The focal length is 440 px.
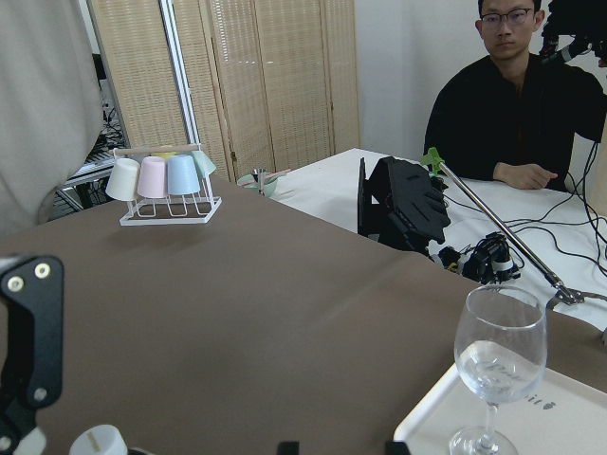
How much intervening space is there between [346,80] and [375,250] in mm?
1889

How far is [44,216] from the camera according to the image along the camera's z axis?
1.684 metres

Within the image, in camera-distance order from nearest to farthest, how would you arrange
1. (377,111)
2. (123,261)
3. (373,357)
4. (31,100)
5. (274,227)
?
(373,357) < (123,261) < (274,227) < (31,100) < (377,111)

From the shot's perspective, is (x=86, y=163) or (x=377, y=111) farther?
(x=377, y=111)

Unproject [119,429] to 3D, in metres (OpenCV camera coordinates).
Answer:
(-0.228, 0.252, 0.541)

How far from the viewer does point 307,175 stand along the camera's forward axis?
5.221 feet

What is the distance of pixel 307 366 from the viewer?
0.607 metres

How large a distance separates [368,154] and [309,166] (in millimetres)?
242

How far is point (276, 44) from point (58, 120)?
1.037 meters

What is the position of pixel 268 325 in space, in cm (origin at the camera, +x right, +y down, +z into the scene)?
(-5.7, 15.8, 69.3)

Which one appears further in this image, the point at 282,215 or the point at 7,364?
the point at 282,215

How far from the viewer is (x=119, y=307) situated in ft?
2.559

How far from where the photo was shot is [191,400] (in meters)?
0.572

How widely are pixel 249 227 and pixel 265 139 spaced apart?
49.88 inches

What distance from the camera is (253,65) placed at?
203.5 centimetres

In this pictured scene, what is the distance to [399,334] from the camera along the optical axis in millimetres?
645

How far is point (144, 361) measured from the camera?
2.123ft

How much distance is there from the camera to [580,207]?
1.170 m

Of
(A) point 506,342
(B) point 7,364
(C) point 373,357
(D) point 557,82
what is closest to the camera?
(B) point 7,364

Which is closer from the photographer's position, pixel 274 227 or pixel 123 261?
pixel 123 261

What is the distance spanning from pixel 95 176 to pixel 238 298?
1.254 meters

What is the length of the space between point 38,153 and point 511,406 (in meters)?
1.690

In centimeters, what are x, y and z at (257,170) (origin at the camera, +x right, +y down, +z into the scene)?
(-14.5, -17.2, 134.4)
